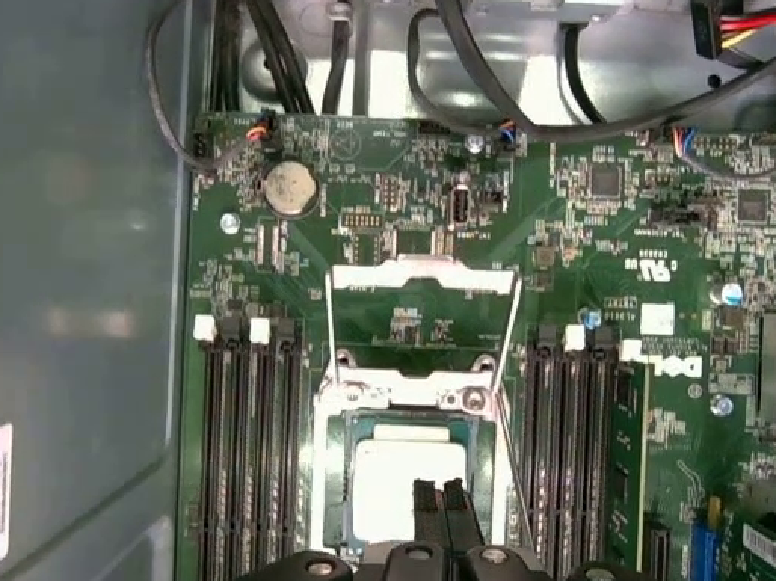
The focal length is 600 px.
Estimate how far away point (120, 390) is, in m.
0.189
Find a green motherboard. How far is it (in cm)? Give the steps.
Position in the image: (649, 264)
Edge pixels: (185, 355), (758, 373)
Size in the image = √((758 - 185)² + (373 - 355)²) = 573 px
Real size ≈ 22.7 cm
Distance from the camera = focal length × real size / size in the image = 600 × 22.7 / 573 = 23.8 cm
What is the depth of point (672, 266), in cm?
23.5
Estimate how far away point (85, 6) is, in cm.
15.9
